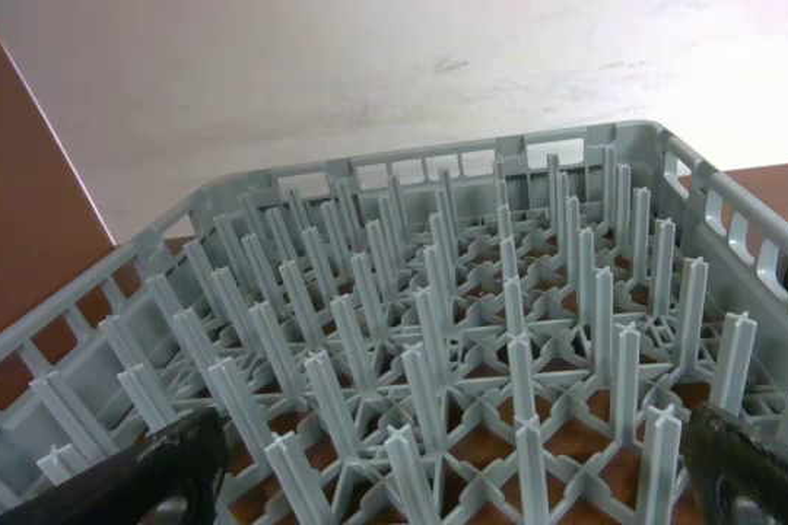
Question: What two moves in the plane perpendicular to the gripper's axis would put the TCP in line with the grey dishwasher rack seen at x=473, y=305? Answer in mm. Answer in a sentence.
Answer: In the tool frame, pointing the fingers straight at the grey dishwasher rack seen at x=473, y=305 calls for a shift of 11 mm to the right and 131 mm down.

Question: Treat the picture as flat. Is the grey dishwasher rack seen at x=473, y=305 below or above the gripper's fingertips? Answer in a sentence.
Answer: The grey dishwasher rack seen at x=473, y=305 appears above the gripper's fingertips in the picture.

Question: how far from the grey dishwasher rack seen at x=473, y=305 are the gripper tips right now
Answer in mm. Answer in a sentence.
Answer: The Euclidean distance from the gripper fingertips to the grey dishwasher rack seen at x=473, y=305 is 296 mm.

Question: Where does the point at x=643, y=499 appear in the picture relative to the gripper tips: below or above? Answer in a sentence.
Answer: In the picture, the point at x=643, y=499 is below the gripper tips.

